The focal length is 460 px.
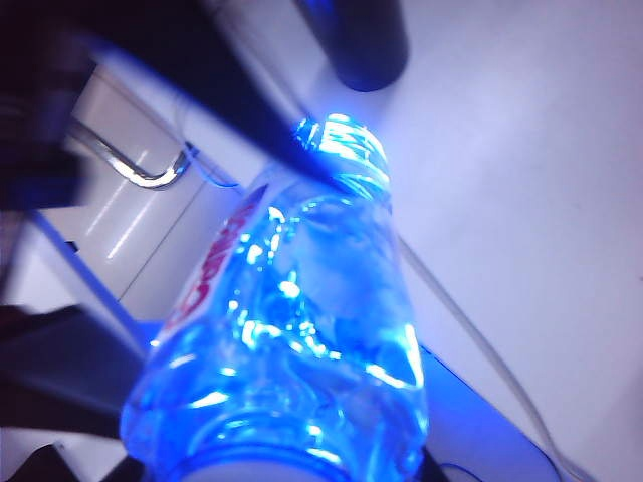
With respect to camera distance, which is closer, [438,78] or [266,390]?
[266,390]

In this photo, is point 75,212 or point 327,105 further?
point 75,212

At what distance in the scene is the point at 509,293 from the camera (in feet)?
1.123

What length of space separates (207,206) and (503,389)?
0.987 meters

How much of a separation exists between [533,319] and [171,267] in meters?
1.047

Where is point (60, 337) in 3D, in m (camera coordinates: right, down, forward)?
(-0.083, 0.030, 0.142)

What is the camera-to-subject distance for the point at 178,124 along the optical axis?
0.426 m

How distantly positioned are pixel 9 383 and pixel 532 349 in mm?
320

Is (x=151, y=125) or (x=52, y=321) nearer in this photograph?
(x=52, y=321)

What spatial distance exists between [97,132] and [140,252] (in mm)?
385

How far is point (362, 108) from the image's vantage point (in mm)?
381

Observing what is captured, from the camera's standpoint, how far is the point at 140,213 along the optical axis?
49.36 inches

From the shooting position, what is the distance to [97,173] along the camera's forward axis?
1304 mm

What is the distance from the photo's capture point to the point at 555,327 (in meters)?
0.333

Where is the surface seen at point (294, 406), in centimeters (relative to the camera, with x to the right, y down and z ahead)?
(-0.5, 2.7, 7.5)

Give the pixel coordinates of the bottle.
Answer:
(290, 330)

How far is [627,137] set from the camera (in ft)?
1.075

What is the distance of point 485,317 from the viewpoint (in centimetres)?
34.6
